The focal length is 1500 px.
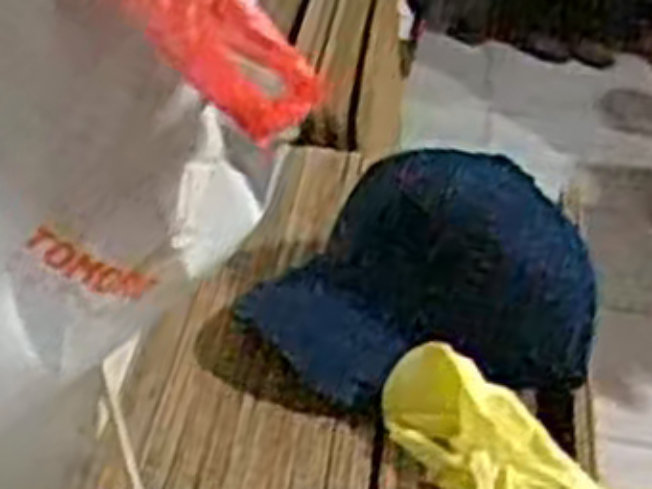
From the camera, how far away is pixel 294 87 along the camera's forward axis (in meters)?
0.388

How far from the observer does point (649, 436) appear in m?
2.357

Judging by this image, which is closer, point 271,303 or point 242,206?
point 242,206

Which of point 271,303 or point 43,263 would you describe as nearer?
point 43,263

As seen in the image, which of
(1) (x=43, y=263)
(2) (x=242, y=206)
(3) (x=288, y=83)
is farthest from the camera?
(2) (x=242, y=206)

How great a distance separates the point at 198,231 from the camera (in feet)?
1.537

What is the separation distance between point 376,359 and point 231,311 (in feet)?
0.339

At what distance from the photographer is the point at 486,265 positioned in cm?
104.9

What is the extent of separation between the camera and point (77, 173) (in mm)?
427

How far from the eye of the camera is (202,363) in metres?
1.029

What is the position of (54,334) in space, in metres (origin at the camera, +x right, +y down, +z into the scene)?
(-0.084, 0.028, 0.462)

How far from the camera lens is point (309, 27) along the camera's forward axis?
49.99 inches

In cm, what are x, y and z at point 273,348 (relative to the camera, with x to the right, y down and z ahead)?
(-3.6, 7.0, 101.7)

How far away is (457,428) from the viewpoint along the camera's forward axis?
0.929m

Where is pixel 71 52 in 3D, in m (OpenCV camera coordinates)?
(-0.069, -0.052, 0.401)

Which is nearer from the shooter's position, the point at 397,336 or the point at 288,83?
the point at 288,83

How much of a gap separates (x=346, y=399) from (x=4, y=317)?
0.585m

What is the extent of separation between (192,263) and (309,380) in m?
0.547

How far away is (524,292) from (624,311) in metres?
1.789

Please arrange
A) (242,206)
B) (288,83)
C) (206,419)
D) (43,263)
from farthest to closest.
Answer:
(206,419), (242,206), (43,263), (288,83)

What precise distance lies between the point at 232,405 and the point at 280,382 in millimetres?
43

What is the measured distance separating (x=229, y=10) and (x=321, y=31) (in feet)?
3.002

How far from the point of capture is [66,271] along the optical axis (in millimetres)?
443
